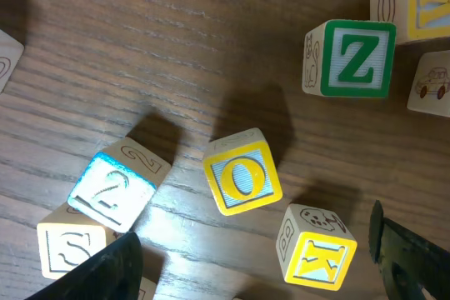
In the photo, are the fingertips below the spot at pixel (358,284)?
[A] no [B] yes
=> [A] no
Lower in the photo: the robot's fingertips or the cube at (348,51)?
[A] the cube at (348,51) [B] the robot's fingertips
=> [B] the robot's fingertips
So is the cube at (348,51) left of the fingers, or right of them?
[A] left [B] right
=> [B] right
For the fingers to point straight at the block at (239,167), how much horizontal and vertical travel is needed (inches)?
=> left 0.2 inches and up 0.5 inches
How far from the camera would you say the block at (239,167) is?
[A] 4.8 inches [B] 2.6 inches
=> [A] 4.8 inches
